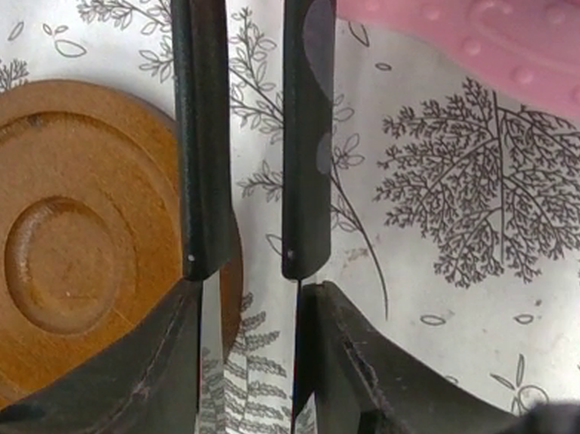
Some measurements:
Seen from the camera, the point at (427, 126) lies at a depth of 6 in.
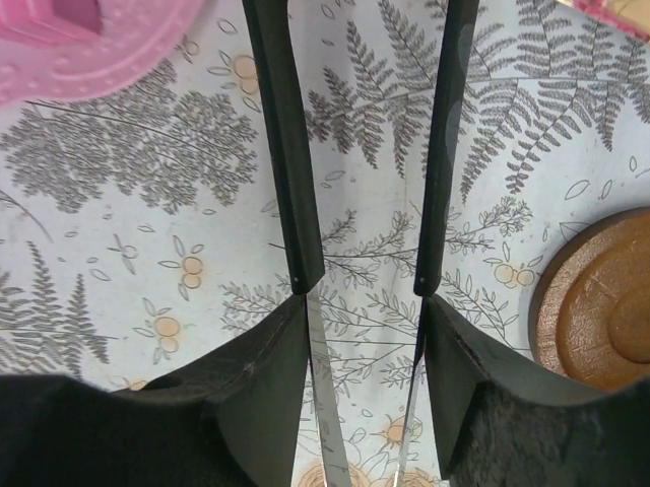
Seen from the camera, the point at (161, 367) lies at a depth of 9 in.
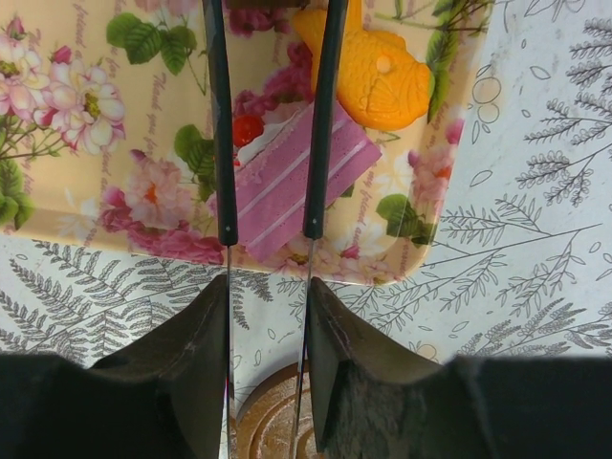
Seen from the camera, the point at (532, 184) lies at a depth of 8 in.
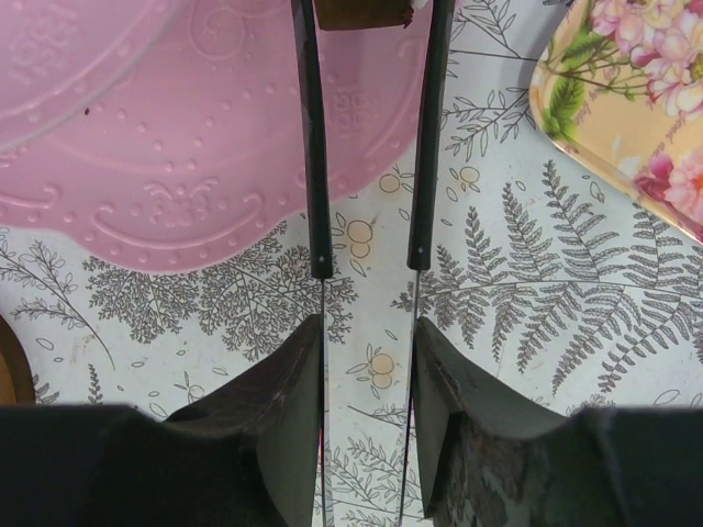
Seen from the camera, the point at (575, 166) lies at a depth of 8 in.
